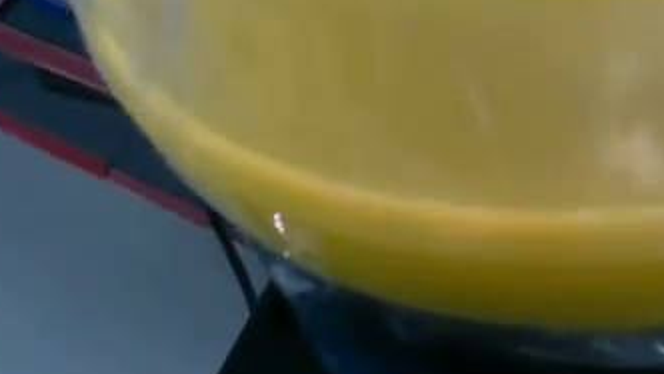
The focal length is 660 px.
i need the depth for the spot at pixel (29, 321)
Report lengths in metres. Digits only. 1.41
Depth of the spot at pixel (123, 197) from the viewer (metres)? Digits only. 1.45
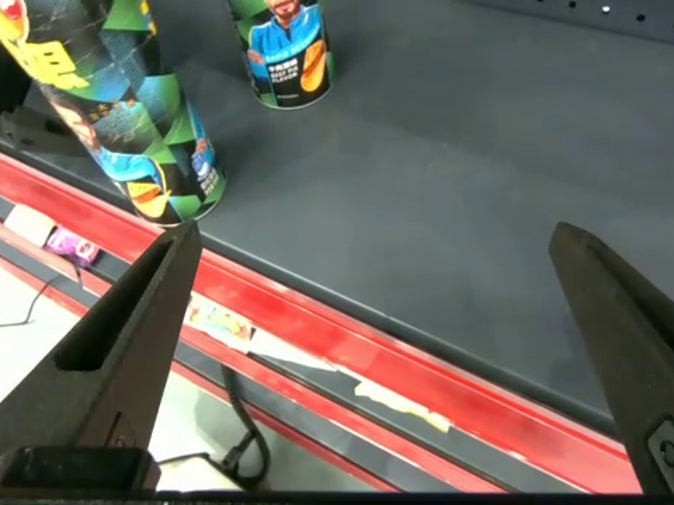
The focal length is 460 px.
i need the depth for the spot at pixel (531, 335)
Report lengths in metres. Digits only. 0.24
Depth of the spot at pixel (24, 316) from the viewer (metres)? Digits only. 1.30
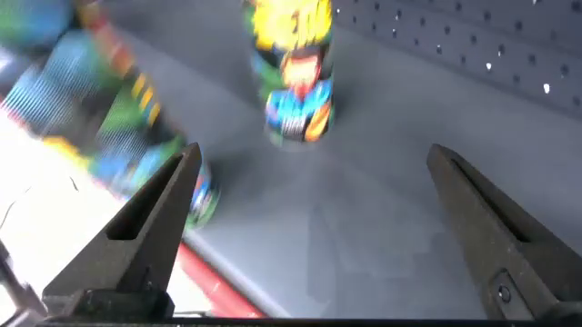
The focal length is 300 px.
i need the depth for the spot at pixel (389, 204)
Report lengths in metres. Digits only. 0.24
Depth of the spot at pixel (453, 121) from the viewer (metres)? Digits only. 0.28
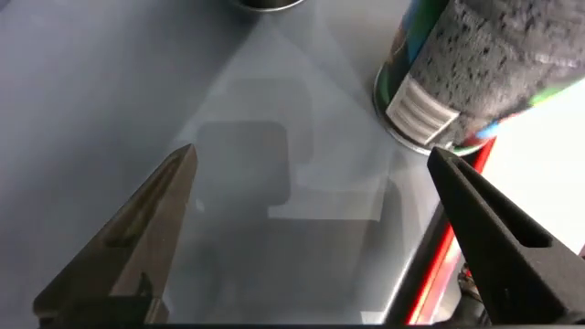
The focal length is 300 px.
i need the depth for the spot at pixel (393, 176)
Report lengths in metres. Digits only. 0.15
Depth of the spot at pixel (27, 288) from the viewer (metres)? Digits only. 0.15
